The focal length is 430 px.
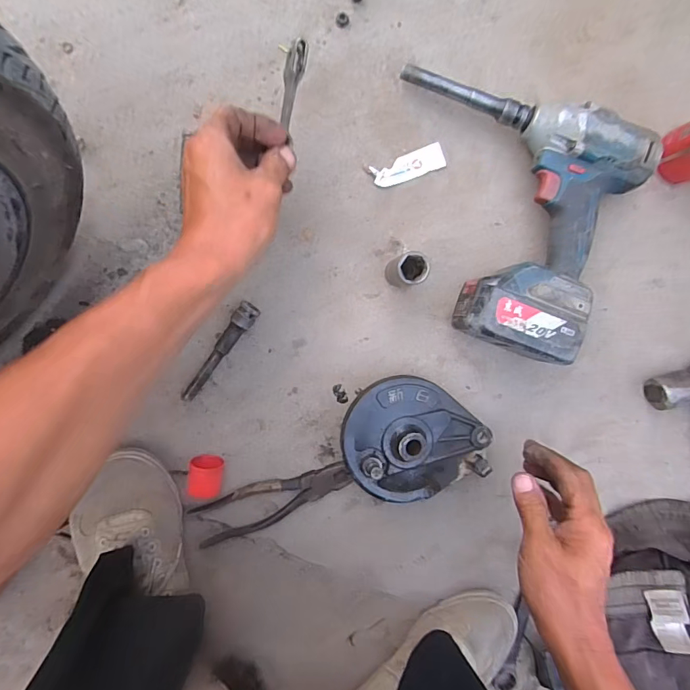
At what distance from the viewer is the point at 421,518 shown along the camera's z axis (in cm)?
49.3

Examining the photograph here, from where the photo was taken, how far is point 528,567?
1.126ft

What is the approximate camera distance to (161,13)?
417mm

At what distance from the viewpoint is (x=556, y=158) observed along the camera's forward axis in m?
0.414

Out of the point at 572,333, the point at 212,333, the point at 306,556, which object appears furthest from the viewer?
the point at 306,556

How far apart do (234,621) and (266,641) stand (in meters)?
0.045

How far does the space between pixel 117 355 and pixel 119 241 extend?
234 millimetres

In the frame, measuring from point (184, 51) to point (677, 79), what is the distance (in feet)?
1.676

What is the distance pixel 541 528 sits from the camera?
355 mm

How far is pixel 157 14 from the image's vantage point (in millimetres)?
417

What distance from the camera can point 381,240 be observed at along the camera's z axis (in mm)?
452

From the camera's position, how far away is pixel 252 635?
49.9cm

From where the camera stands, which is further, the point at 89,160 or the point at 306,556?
the point at 306,556

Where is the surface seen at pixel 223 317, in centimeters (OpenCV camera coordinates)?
(-12.8, -2.9, 45.2)

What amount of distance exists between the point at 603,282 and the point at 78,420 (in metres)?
0.507

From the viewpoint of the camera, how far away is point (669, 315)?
48.5 cm

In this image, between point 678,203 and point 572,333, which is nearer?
point 572,333

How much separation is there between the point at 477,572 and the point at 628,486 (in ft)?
0.669

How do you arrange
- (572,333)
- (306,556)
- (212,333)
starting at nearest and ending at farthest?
(572,333) < (212,333) < (306,556)

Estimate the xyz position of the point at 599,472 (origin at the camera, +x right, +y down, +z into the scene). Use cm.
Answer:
(29.8, 14.9, 50.3)

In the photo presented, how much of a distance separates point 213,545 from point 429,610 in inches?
10.35

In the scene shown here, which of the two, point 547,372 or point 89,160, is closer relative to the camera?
point 89,160

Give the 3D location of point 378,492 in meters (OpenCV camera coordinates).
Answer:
(0.034, 0.148, 0.432)
